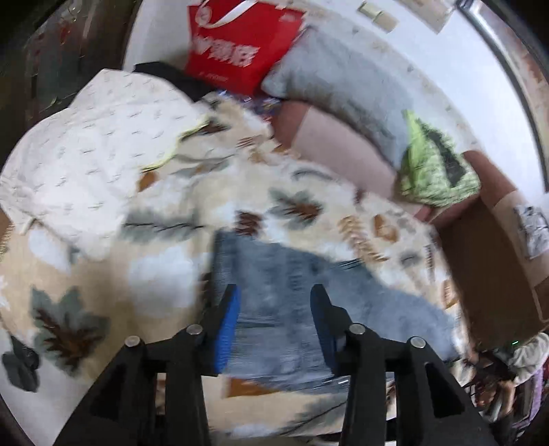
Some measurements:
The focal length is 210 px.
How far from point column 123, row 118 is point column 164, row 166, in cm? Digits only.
13.5
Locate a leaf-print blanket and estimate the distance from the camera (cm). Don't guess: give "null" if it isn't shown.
column 165, row 274, 22.7 centimeters
